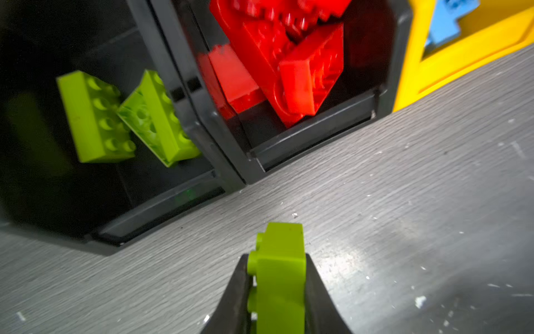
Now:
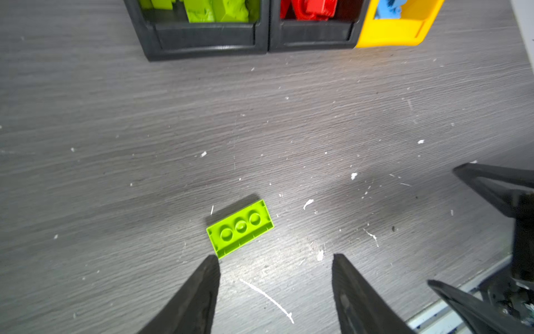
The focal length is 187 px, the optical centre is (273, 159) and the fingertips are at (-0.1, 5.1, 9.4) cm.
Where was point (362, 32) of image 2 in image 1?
[400, 91]
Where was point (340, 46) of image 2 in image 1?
[361, 127]
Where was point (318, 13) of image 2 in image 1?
[306, 113]
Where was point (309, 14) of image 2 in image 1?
[296, 114]
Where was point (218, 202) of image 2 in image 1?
out of view
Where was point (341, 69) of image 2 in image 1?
[373, 137]
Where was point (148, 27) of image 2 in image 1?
[89, 242]
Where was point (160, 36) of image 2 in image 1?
[107, 237]
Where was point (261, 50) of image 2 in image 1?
[237, 188]
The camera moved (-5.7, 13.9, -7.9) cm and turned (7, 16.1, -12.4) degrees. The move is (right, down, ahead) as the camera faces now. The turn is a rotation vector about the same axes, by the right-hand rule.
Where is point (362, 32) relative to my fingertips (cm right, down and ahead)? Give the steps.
In image 1: (400, 91)
Lens distortion: small
With the camera's turn undone = (400, 91) rotated by (-7, -16.1, 12.4) degrees = (339, 142)
Shift in y = 142 - 32 = 110 px
Pixels from centre = 142 - 159 = -17 px
Depth = (focal length * move down - pixels from centre * move ahead) / shift = (187 * 13.9 - (-17) * (-7.9)) / 110 = (2599.3 - 134.3) / 110 = 2465 / 110 = 22.4 cm
Right of the camera: about 10.8 cm
Down from the camera: about -14.2 cm
Offset = (right, down, depth) - fingertips = (10.8, -14.2, 22.4) - (-0.1, 5.1, 9.4) = (10.9, -19.3, 13.0) cm
If I closed now, would that point be between the fingertips? no
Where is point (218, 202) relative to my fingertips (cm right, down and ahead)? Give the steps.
In image 1: out of view, so can't triangulate
Estimated depth: about 20.4 cm
Right of the camera: about -6.0 cm
Down from the camera: about 4.3 cm
Offset = (right, down, depth) - fingertips = (-6.0, 4.3, 20.4) - (-0.1, 5.1, 9.4) = (-5.9, -0.8, 11.0) cm
If I closed now, would that point be between the fingertips? no
